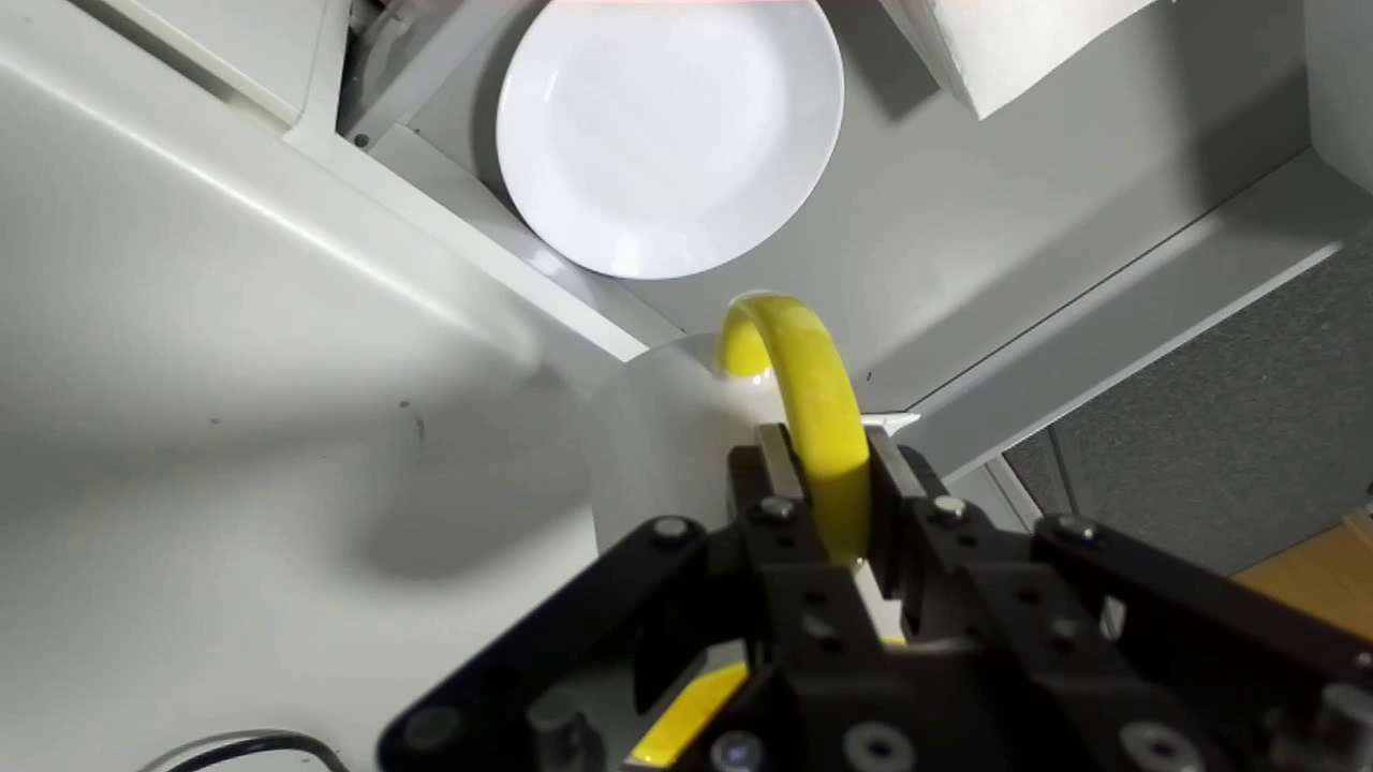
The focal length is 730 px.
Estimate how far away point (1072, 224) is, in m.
0.547
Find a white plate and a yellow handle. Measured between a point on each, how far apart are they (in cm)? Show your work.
White plate: at (669, 110), depth ~ 39.8 cm
Yellow handle: at (774, 336), depth ~ 16.5 cm
Offset in the image plane ~ 14.0 cm
Depth offset = 39.8 - 16.5 = 23.3 cm
Distance = sqrt(offset in the image plane**2 + depth offset**2) = sqrt(14.0**2 + 23.3**2) = 27.2 cm
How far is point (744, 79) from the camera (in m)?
0.396
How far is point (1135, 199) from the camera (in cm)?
54.4
